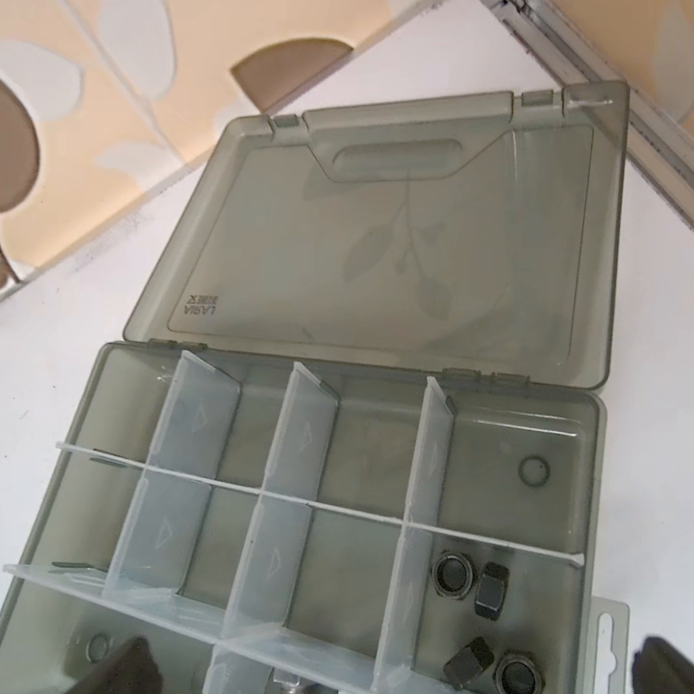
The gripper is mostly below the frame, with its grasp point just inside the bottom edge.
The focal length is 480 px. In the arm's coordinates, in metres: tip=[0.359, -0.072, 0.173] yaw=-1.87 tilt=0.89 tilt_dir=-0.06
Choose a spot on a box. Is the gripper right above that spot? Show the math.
Box: pixel (588, 479)
Spot straight below the gripper: (480, 628)
Gap right in the image ≈ 0.054 m
Gap up in the image ≈ 0.055 m
Image right, in the arm's axes = (cos(yaw), sin(yaw)) = (cos(-1.87), sin(-1.87)) = (-0.295, -0.956)
Image up, in the arm's axes = (-sin(yaw), cos(yaw)) = (0.956, -0.295)
Move = gap right * image right + gap up * image up = 0.054 * (-0.295, -0.956) + 0.055 * (0.956, -0.295) = (0.037, -0.068) m
New position = tip + move = (0.359, -0.072) + (0.037, -0.068) = (0.396, -0.140) m
Length of the move = sqrt(0.037^2 + (-0.068)^2) = 0.077 m
Lined up (within 0.02 m)? 0.077 >= 0.02, so no
